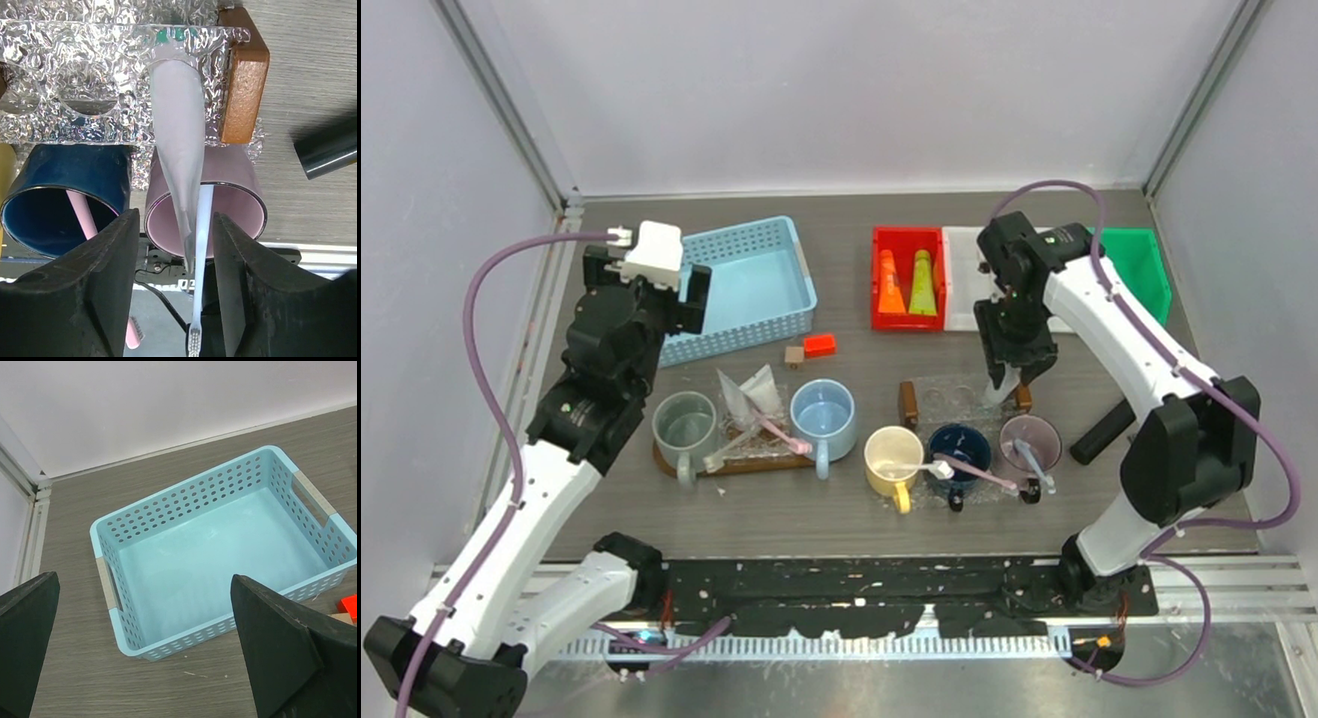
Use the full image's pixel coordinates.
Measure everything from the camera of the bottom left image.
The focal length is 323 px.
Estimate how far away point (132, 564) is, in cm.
51.3
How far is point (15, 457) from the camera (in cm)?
65.5
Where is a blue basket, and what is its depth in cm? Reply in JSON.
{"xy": [221, 554], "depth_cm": 47.9}
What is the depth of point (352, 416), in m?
0.55
